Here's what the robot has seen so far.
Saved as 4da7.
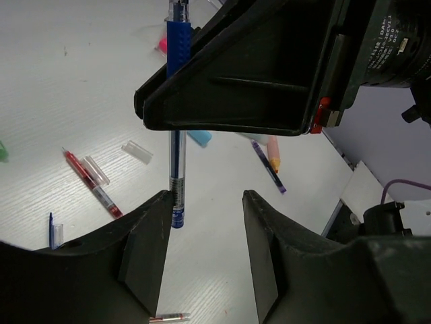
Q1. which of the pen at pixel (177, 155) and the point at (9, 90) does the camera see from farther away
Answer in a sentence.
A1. Comparing how far the pen at pixel (177, 155) and the point at (9, 90) are from the camera, the farther is the point at (9, 90).

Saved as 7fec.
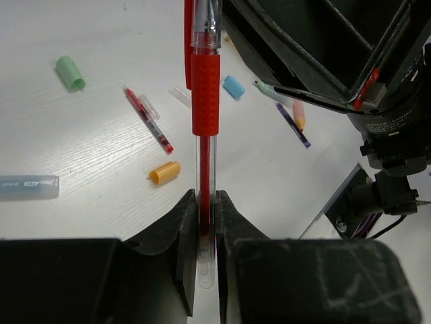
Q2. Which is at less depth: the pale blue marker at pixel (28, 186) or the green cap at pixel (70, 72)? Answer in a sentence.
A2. Weighing the pale blue marker at pixel (28, 186) against the green cap at pixel (70, 72) for camera distance, the nearer is the pale blue marker.

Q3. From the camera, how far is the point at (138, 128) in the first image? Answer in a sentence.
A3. In camera coordinates, the point at (138, 128) in the first image has a depth of 15.6 inches.

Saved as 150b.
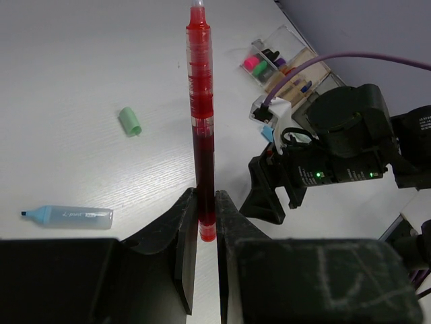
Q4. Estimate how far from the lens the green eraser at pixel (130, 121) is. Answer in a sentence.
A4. From the viewpoint of this photo, the green eraser at pixel (130, 121) is 16.0 inches away.

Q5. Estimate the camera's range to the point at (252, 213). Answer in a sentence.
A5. The estimated depth of the point at (252, 213) from the camera is 15.5 inches.

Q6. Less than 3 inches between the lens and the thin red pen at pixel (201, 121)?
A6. No.

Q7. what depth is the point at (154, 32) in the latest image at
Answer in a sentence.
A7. Relative to the camera, the point at (154, 32) in the latest image sits at a depth of 20.9 inches.

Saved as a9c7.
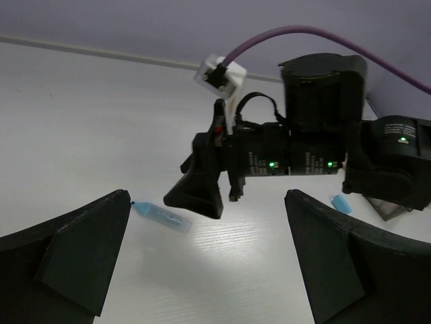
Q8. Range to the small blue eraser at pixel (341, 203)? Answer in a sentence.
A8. The z-distance from the camera to the small blue eraser at pixel (341, 203) is 21.8 inches.

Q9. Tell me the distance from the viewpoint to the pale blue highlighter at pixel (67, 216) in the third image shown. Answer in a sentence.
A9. In camera coordinates, the pale blue highlighter at pixel (67, 216) in the third image shown has a depth of 12.7 inches.

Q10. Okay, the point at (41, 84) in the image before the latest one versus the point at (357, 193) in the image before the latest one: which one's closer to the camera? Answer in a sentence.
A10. Weighing the point at (41, 84) in the image before the latest one against the point at (357, 193) in the image before the latest one for camera distance, the nearer is the point at (41, 84) in the image before the latest one.

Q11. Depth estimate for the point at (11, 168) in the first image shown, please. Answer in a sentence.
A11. Relative to the camera, the point at (11, 168) in the first image shown sits at a depth of 11.4 inches.

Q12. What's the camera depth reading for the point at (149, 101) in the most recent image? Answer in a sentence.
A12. The camera sees the point at (149, 101) in the most recent image at a depth of 21.7 inches.

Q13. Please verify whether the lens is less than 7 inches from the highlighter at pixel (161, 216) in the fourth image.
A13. No.

